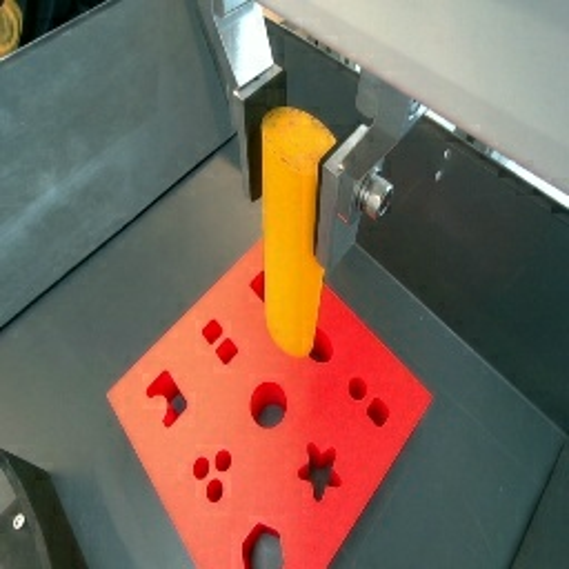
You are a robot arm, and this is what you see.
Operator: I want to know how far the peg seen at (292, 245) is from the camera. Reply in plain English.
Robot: The distance between the camera and the peg seen at (292, 245) comes out to 5.7 inches.
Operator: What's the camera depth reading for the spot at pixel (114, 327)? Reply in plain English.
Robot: The spot at pixel (114, 327) is at a depth of 17.2 inches.
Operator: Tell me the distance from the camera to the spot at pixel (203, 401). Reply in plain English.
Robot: The image puts the spot at pixel (203, 401) at a depth of 13.3 inches.
